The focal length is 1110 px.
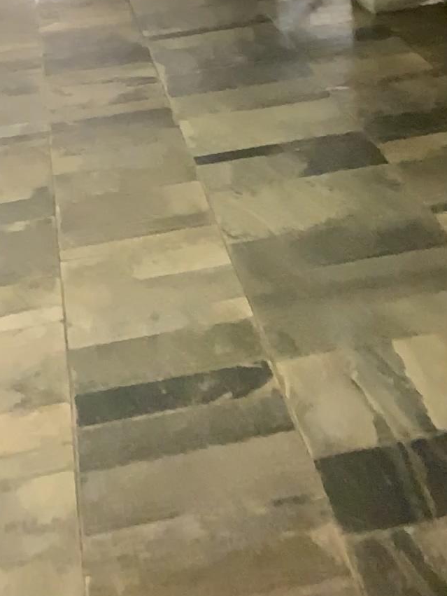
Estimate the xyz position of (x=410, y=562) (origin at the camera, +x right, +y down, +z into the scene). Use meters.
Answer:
(0.32, 0.45, 1.92)

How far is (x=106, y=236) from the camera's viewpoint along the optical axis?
312 cm

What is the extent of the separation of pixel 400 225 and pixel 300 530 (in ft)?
3.95

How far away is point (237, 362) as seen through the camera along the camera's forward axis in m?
2.52

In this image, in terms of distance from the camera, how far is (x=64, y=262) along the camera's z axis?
3.01 metres

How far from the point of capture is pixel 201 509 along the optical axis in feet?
6.89

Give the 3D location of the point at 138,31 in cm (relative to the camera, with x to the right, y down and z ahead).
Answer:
(-37, -116, 477)

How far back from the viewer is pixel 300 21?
15.4 ft

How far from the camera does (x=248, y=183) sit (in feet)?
10.9

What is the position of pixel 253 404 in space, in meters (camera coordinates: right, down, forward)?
(0.06, 0.22, 2.37)

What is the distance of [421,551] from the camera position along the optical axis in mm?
1940

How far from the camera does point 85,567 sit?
2001 millimetres

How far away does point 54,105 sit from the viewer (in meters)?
4.11
